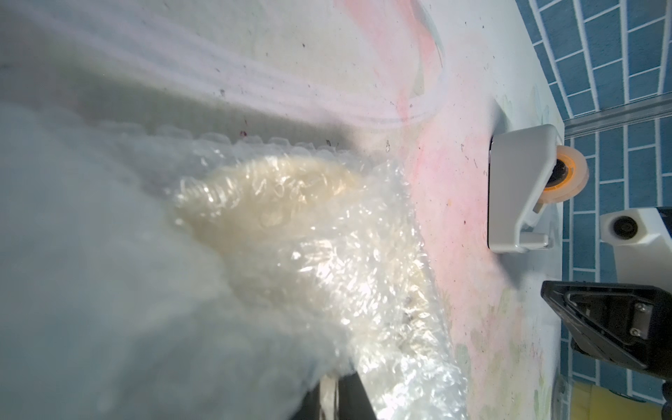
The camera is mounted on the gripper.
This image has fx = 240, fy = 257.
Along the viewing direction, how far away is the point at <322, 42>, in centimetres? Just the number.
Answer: 11.2
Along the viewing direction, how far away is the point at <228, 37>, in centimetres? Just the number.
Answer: 8.6
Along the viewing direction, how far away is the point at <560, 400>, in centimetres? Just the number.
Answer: 42.5
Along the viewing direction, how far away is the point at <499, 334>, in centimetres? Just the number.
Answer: 25.7
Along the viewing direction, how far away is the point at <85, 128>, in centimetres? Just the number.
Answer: 6.4
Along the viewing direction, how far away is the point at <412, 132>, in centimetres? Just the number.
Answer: 15.7
